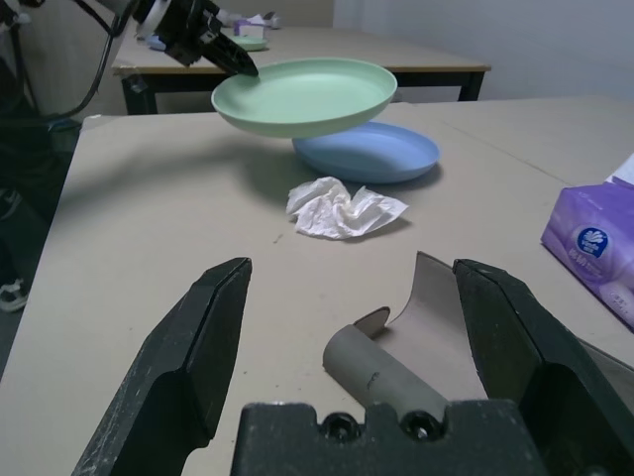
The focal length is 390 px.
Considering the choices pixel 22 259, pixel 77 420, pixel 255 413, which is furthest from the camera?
pixel 22 259

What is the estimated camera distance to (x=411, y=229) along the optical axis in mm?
372

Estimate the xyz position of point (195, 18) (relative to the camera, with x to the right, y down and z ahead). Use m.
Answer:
(-0.123, -0.225, 0.401)

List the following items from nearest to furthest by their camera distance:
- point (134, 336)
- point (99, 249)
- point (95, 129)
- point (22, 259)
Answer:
1. point (134, 336)
2. point (99, 249)
3. point (95, 129)
4. point (22, 259)

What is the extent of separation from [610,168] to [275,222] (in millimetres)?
513

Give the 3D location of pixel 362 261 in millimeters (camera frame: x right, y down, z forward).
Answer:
(40, 21, 321)

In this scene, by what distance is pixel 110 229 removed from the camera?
330mm

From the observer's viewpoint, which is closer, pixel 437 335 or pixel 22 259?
pixel 437 335

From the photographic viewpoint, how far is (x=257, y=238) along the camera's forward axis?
337mm

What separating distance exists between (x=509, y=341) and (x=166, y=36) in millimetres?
437

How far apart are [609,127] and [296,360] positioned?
0.844 meters

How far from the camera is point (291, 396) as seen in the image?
0.210 m

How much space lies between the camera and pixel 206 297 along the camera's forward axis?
0.096m

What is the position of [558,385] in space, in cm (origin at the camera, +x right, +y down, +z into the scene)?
(4.8, 2.9, 7.5)

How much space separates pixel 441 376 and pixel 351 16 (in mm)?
2649

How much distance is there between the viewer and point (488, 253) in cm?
34.6

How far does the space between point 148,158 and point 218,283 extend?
1.342 feet

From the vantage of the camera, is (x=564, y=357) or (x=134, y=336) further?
(x=134, y=336)

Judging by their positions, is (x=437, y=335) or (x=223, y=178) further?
(x=223, y=178)

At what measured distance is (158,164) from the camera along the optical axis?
0.448m

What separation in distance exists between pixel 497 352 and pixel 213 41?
0.429 metres

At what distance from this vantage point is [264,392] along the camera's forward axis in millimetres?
211

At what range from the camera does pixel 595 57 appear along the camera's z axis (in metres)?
1.277
